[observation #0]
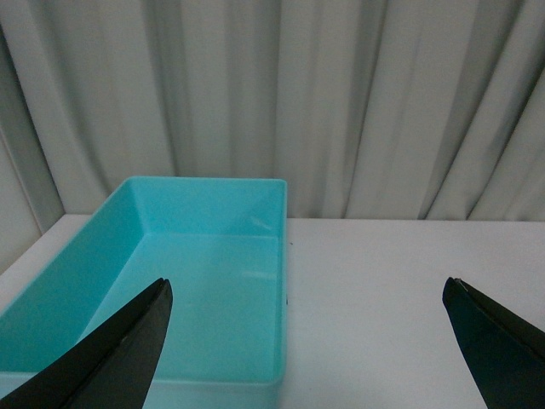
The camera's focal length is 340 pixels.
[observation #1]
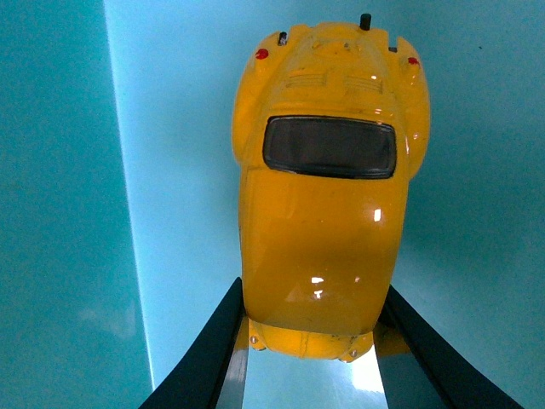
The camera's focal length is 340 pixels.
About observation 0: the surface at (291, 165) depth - 0.55 meters
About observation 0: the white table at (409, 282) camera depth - 0.48 meters
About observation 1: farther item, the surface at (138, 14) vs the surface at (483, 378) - the surface at (138, 14)
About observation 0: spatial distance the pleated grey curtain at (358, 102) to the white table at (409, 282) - 0.27 meters
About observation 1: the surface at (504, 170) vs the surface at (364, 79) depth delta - 0.05 meters
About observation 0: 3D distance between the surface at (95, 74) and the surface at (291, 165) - 0.32 meters
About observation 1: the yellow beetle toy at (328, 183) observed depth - 0.07 meters
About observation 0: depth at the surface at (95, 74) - 0.48 meters
